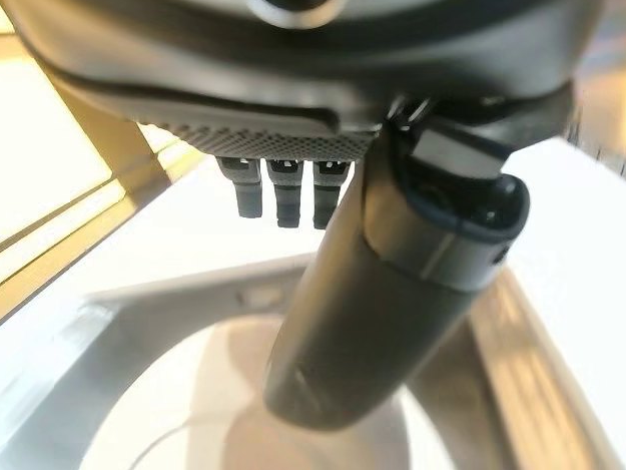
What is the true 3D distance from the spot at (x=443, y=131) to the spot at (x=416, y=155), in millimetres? 6 mm
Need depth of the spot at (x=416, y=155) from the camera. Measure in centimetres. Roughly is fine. 6 cm
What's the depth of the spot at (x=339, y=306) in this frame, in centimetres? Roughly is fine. 7 cm
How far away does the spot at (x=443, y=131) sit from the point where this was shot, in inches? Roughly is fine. 2 in
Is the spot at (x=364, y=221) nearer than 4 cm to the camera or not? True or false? false
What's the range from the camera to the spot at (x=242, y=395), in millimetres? 120 mm
